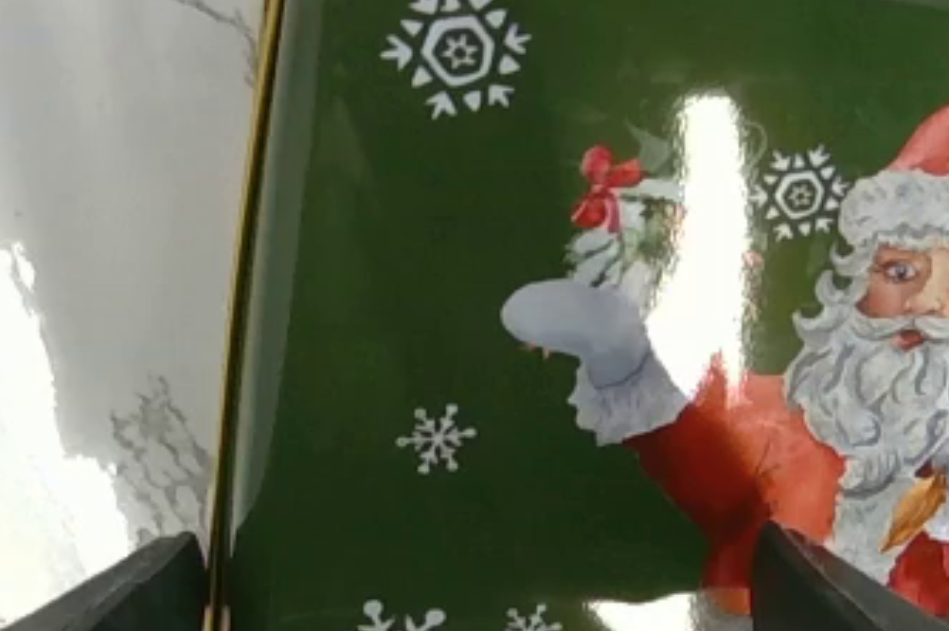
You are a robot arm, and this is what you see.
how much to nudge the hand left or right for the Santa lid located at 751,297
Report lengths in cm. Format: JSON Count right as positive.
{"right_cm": 3.4}
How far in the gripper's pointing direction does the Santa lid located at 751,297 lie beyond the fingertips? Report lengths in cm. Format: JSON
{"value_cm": 1.7}
